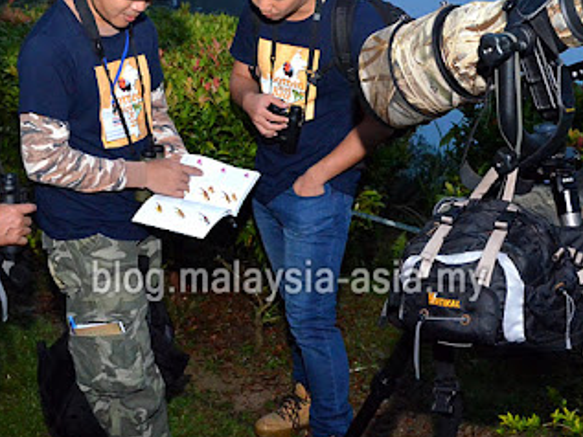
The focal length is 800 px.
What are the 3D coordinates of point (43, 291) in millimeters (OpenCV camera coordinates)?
(-2043, 598, 6614)

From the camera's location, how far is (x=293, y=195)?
380 cm

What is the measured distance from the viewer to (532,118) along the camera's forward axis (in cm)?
546

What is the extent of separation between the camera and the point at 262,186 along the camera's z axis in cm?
400

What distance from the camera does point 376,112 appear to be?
2.49 metres

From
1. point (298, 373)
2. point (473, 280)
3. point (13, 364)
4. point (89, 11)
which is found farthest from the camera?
point (13, 364)

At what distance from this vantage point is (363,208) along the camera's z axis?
5702 millimetres

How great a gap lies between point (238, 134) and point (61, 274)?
6.62 feet

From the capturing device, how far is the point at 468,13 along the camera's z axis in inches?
92.0

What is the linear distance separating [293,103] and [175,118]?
168 cm

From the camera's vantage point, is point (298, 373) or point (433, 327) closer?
point (433, 327)

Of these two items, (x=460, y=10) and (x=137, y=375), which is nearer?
(x=460, y=10)

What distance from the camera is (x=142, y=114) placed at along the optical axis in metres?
3.61

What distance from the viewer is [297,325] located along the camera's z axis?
3.91m

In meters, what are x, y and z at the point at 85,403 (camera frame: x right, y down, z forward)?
(-0.98, 0.88, 3.81)

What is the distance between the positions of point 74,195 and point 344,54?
1.33 metres

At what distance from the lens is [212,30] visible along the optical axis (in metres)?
7.41

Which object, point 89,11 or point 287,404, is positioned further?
point 287,404

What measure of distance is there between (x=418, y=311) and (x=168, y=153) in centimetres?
189

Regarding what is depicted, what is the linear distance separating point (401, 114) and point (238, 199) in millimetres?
1402

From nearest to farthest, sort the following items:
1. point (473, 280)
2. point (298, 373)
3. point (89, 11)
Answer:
1. point (473, 280)
2. point (89, 11)
3. point (298, 373)

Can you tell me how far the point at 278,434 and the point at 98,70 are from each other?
2.38 metres

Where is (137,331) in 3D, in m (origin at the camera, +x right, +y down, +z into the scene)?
(-0.70, 0.51, 3.61)
